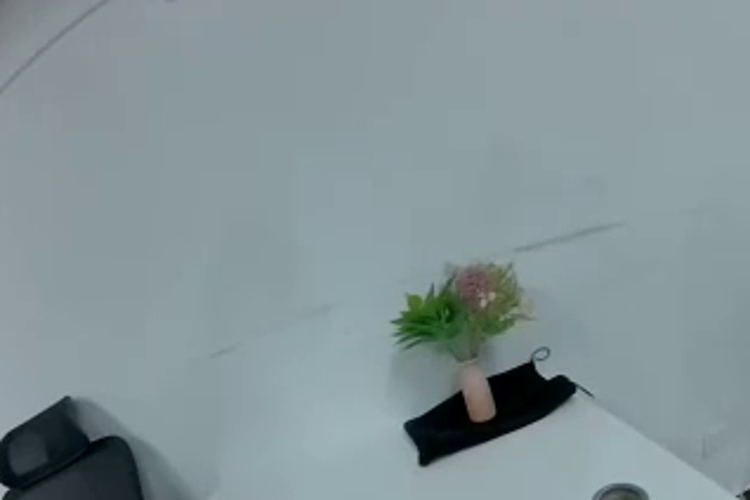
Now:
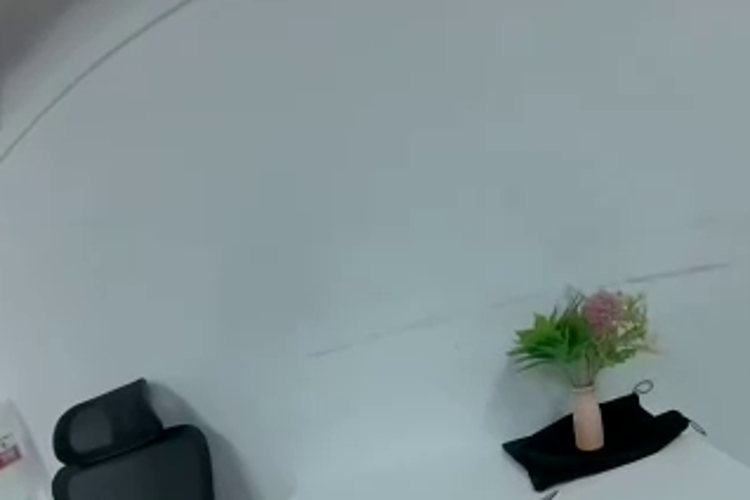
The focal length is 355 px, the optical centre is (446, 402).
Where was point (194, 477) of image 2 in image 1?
[126, 486]
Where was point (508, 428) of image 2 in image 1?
[408, 407]
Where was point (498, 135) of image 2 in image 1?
[370, 121]
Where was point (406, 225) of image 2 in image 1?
[287, 220]
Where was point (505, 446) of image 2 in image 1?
[405, 426]
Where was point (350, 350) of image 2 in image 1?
[248, 347]
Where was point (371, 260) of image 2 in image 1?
[257, 259]
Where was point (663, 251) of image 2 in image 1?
[548, 218]
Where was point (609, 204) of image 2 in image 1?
[487, 177]
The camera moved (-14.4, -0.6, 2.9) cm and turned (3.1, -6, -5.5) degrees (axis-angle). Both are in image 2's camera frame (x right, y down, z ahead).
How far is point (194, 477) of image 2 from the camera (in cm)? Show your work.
Same point in image 1: (126, 486)
Lens distortion: too large to triangulate
Depth by eye ≈ 74.6 cm
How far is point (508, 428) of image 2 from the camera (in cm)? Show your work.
Same point in image 1: (408, 407)
Lens distortion: small
Corrected for the turn = (408, 407) rotated by (-3.1, 6, 5.5) degrees = (444, 424)
Disparity in x = 444 − 508 = -64 px
Pixels from centre = 444 − 446 = -2 px
Depth = (focal length × move right − pixels from centre × move ahead) / disparity = (355 × (-14.4) − (-2) × 2.9) / (-64) = (-5112 − (-5.8)) / (-64) = -5106.2 / (-64) = 79.8 cm
